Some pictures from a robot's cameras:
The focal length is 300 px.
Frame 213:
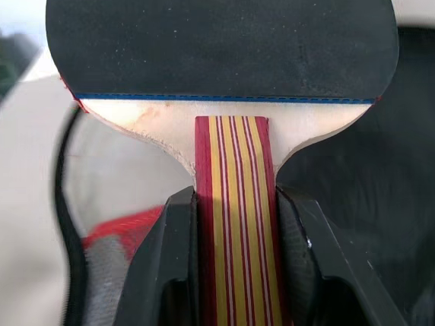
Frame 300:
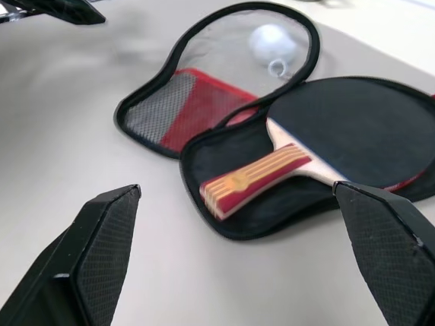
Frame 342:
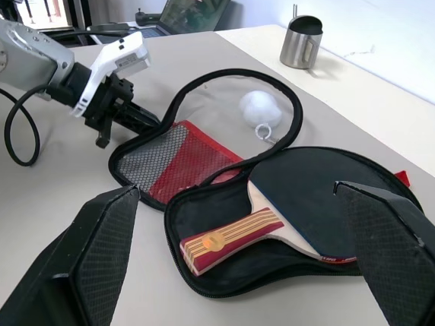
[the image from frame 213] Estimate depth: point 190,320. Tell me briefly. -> Roughly 6.1 cm.
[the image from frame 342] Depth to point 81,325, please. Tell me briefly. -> About 6.3 cm.
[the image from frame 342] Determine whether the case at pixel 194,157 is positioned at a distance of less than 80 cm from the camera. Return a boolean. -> True
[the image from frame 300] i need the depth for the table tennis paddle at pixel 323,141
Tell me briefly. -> Somewhere near 24.8 cm.
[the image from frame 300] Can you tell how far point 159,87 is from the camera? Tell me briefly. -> It's 32.3 cm away.
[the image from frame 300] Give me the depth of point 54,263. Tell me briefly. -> Close to 5.9 cm.
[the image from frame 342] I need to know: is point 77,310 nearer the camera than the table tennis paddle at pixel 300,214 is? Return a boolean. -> True
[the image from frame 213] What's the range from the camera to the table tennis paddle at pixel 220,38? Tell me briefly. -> I'd estimate 11.4 cm.
